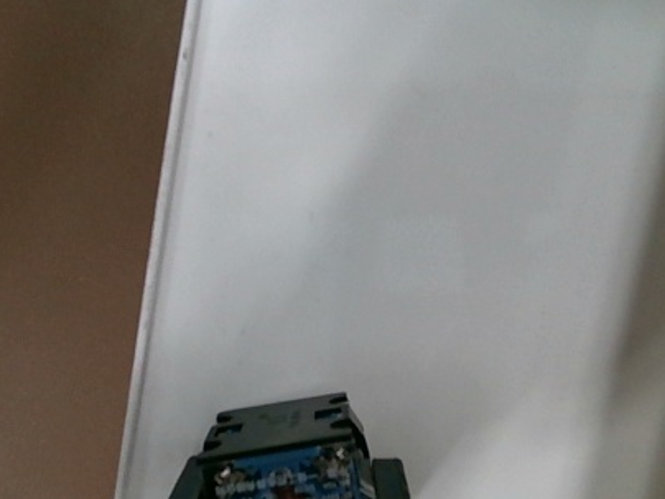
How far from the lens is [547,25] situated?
156 mm

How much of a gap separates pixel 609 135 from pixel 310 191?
0.08 m

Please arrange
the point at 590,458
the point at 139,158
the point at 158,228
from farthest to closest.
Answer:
the point at 139,158, the point at 590,458, the point at 158,228

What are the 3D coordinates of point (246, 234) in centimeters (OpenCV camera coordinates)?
(-2.0, -0.3, 15.2)

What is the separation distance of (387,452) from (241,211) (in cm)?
7.2

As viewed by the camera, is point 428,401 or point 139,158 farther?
point 139,158

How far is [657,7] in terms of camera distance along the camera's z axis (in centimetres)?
15.9

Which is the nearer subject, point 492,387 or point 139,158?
point 492,387

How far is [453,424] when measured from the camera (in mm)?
167

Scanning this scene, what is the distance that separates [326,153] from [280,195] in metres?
0.01

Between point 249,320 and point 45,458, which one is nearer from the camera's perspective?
point 249,320

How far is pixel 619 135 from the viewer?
0.16 m

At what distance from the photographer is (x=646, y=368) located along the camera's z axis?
172 mm

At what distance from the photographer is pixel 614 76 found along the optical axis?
16.0 centimetres

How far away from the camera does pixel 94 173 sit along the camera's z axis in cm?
34.4

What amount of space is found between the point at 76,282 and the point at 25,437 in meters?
0.09

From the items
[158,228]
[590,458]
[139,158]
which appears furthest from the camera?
[139,158]

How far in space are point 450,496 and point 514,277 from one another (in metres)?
0.06

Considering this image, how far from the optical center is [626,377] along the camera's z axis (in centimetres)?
17.2

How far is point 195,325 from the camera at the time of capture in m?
0.15

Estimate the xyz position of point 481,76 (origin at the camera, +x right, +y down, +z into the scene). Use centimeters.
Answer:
(3.6, -4.2, 15.6)

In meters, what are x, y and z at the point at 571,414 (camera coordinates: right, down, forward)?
(0.065, 0.045, 0.171)

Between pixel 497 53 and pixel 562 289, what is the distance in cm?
6.2
